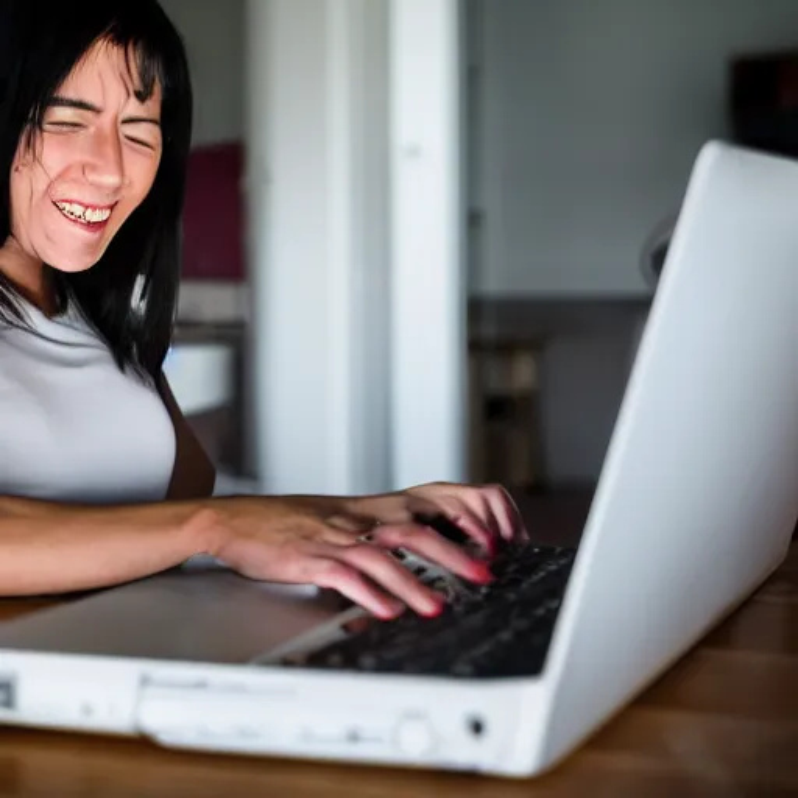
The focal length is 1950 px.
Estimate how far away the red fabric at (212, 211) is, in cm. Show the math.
Edge pixels: (213, 145), (212, 278)
Physical size ≈ 28.4 cm
Apparent size = sqrt((213 - 212)^2 + (278 - 145)^2) = 133 px
Depth = focal length * physical size / apparent size = 1950 * 28.4 / 133 = 416.4 cm
